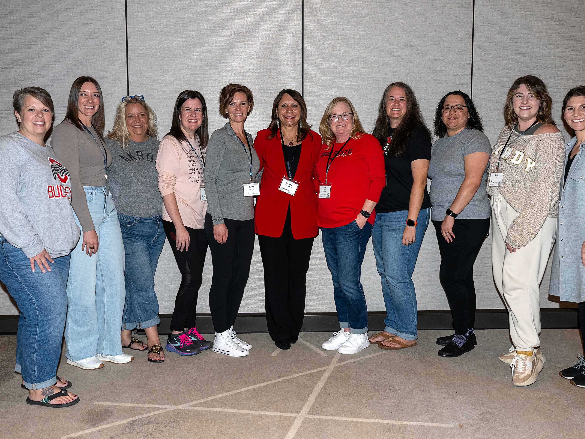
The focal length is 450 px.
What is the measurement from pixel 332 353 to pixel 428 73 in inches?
94.1

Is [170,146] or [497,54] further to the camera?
[497,54]

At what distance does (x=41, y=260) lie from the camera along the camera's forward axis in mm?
2416

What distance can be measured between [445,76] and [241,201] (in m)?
2.03

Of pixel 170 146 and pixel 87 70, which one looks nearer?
pixel 170 146

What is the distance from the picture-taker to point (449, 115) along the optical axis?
311 cm

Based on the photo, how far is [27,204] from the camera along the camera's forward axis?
2.41m

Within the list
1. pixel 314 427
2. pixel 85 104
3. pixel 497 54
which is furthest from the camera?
pixel 497 54

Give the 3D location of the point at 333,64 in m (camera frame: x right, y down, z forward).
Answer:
(0.34, -1.28, 3.65)

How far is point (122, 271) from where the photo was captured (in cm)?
307

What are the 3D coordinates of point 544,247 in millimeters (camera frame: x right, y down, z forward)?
(1540, 170, 2666)

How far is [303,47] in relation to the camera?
365cm

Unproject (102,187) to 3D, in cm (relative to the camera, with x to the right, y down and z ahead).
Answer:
(-121, -21, 290)

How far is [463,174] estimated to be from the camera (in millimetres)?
3077

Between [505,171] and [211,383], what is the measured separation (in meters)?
2.27

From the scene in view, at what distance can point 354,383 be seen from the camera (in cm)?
279

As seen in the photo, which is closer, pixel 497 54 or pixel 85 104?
pixel 85 104

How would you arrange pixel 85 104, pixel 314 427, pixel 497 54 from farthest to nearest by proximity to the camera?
1. pixel 497 54
2. pixel 85 104
3. pixel 314 427

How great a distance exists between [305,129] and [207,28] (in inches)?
49.8

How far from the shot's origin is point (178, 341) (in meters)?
3.33

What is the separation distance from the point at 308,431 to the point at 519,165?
196 cm

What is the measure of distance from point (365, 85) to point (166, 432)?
2861 millimetres

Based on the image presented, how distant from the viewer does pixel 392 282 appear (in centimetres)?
323
